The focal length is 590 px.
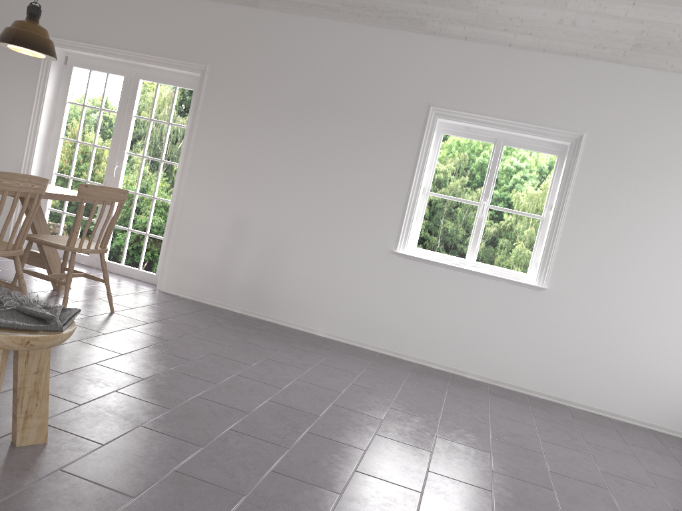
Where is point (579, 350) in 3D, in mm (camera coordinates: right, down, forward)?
(1856, 738, 4592)

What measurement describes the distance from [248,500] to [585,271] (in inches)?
133

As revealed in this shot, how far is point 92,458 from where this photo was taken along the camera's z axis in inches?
85.8

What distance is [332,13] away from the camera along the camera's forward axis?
4.93 m

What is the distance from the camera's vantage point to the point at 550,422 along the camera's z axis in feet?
13.3

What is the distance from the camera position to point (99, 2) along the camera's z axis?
18.1ft

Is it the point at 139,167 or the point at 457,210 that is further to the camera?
the point at 139,167

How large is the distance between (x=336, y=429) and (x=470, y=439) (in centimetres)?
83

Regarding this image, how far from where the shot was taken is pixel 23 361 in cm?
209

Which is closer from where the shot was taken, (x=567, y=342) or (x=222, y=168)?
(x=567, y=342)

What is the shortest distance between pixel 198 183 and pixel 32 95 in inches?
77.3

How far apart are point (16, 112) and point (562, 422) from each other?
559 centimetres

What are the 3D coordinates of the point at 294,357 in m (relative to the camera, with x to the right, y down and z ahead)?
(-0.33, 0.73, 4.19)

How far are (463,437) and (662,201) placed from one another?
2.49 meters

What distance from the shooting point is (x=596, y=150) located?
4.53m

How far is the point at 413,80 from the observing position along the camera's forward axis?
4.84 m

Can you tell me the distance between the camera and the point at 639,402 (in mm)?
4499

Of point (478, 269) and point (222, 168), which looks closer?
point (478, 269)

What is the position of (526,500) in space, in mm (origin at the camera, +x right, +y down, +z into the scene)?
(845, 1115, 2691)

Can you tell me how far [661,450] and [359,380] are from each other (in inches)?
82.5

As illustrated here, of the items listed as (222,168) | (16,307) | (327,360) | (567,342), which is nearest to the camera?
(16,307)

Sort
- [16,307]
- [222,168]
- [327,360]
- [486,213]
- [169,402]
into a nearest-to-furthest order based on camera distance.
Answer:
[16,307]
[169,402]
[327,360]
[486,213]
[222,168]

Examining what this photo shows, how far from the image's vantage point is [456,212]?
16.4 feet
